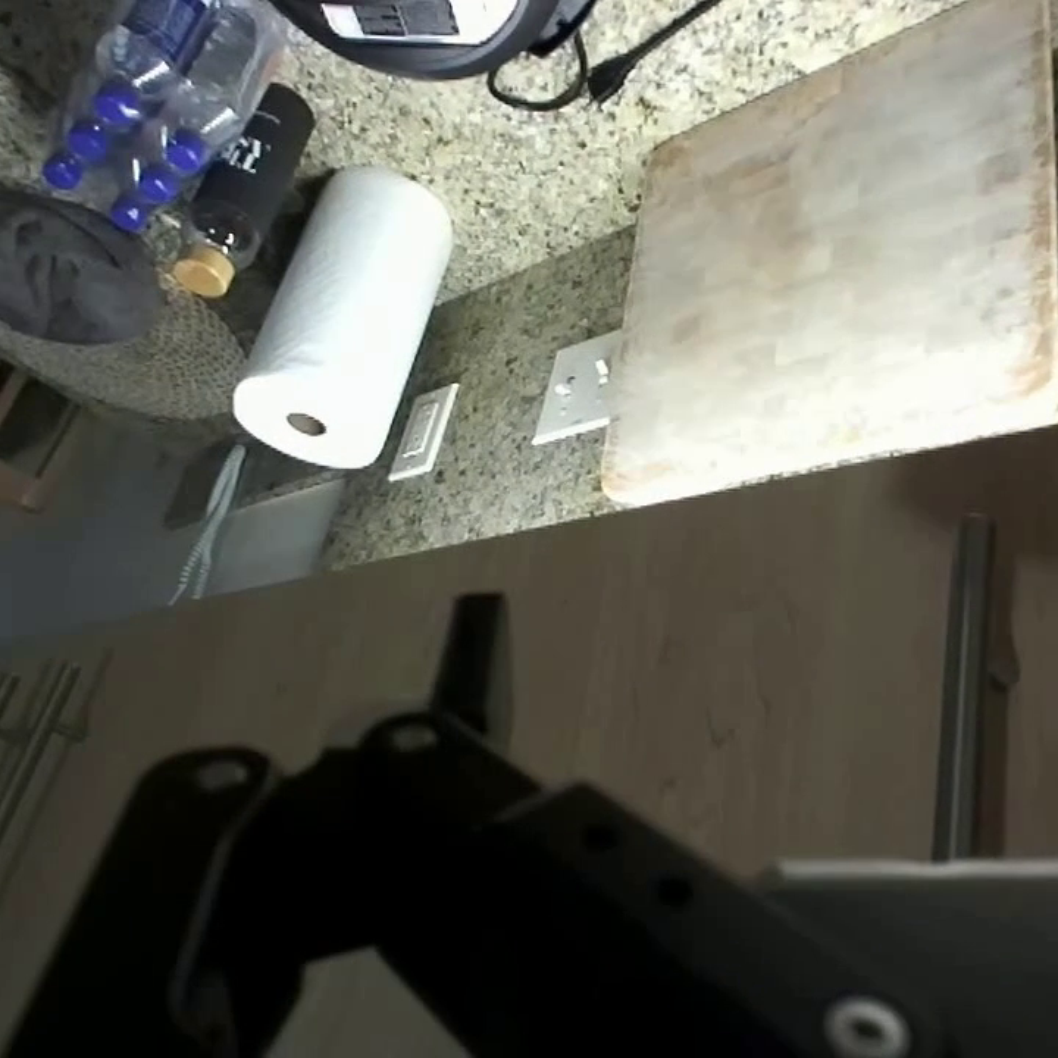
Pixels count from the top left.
Does a band rising from the image's bottom edge touch the paper towel roll before it touches the slim vertical metal bar handle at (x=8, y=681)?
no
In an unaltered print of this photo, which half, left or right, should you tell a friend to check for the paper towel roll?
left
Which way should the wrist shift in the image, right or left, to go from hovering above the slim vertical metal bar handle to hovering above the paper towel roll?
right
